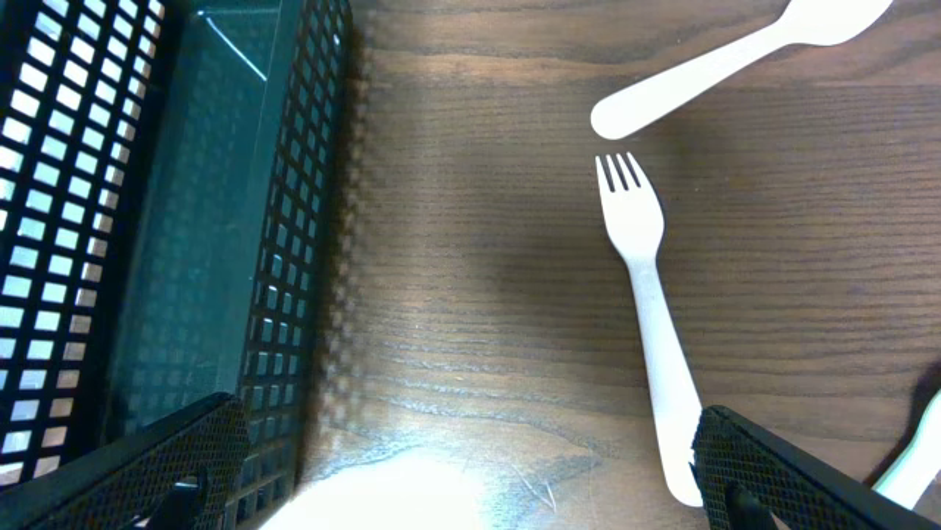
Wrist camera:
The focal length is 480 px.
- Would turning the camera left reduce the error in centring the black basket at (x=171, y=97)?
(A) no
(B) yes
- (B)
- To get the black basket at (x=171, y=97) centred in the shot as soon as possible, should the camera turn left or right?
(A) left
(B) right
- (A)
